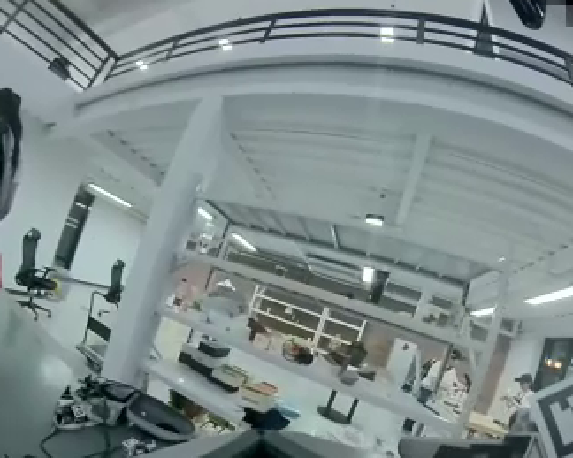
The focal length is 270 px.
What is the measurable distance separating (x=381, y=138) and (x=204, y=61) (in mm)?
1580

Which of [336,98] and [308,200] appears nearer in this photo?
[336,98]

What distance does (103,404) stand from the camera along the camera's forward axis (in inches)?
39.85

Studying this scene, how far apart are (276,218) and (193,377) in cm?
132.2

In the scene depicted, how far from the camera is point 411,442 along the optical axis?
0.19 m

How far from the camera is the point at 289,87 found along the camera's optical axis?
181.1cm

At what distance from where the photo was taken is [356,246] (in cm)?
194.7

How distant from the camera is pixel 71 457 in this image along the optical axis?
26.51 inches

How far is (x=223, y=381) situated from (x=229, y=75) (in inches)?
91.29

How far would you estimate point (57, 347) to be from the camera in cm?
167.0

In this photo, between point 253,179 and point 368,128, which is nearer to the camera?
point 368,128

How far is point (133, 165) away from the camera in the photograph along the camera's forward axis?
3901 mm

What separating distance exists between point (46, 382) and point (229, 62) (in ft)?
8.69

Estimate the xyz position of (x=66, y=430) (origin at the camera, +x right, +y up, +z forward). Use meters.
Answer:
(-1.119, -0.961, 0.819)

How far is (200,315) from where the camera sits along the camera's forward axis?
5.286ft

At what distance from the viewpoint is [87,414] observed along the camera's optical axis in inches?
37.85

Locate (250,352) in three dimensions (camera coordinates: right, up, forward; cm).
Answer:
(-19.5, -68.2, 135.6)

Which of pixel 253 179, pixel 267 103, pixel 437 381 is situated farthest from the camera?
pixel 253 179

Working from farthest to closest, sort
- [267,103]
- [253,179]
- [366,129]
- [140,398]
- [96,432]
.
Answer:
[253,179] → [366,129] → [267,103] → [140,398] → [96,432]

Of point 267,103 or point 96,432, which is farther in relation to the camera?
point 267,103

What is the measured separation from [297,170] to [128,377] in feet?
9.02

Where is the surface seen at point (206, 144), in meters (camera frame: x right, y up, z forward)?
(-0.567, 0.634, 1.921)

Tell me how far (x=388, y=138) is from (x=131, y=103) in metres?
2.40
